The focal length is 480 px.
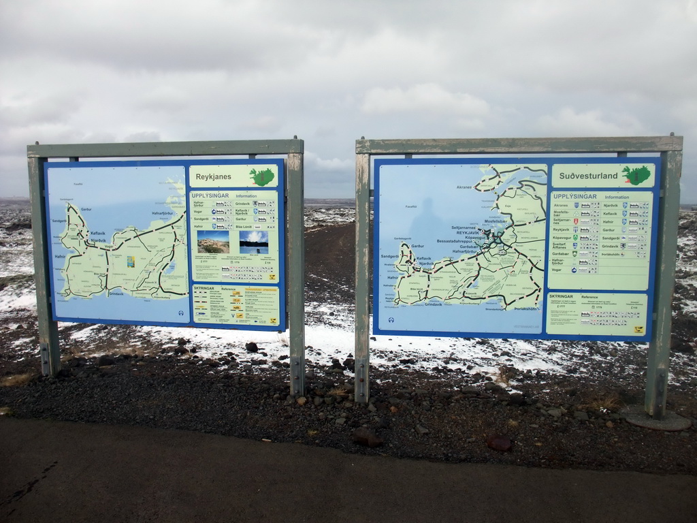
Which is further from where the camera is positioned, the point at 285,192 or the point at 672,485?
the point at 285,192

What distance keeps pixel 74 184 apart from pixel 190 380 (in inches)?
100

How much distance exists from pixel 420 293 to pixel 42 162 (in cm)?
441

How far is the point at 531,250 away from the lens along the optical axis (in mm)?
4602

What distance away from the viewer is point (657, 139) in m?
4.38

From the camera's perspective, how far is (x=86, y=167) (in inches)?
206

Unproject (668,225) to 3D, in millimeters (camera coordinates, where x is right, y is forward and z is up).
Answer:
(2971, 4438, 339)

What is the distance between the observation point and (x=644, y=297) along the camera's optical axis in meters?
4.57

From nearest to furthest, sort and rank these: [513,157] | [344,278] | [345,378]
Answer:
[513,157] → [345,378] → [344,278]

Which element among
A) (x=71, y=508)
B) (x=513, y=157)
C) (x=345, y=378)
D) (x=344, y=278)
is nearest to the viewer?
(x=71, y=508)

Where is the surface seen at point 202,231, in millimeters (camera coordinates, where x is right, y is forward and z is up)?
(-1533, 5012, 311)

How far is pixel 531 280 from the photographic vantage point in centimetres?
464

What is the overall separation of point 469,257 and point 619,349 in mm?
3975

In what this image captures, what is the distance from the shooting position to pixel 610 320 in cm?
460

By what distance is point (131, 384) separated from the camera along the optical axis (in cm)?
532

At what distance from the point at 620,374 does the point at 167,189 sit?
592cm

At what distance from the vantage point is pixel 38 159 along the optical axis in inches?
209

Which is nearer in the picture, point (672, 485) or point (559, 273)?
point (672, 485)

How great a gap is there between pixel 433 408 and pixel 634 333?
206 cm

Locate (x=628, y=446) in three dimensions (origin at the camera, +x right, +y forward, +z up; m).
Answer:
(2.39, 4.07, -1.58)

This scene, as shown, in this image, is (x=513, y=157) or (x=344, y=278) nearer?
(x=513, y=157)

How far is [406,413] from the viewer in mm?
4621

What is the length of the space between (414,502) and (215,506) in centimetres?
134
